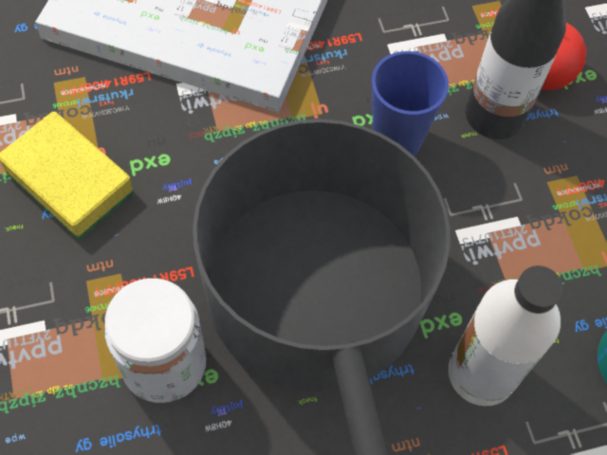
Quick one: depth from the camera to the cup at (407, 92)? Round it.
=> Its depth is about 86 centimetres.
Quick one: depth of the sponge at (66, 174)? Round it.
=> Its depth is about 82 centimetres.
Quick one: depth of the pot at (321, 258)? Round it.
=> Its depth is about 82 centimetres.
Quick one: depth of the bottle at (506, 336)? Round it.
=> Its depth is about 65 centimetres.
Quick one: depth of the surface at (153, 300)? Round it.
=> Its depth is about 69 centimetres.
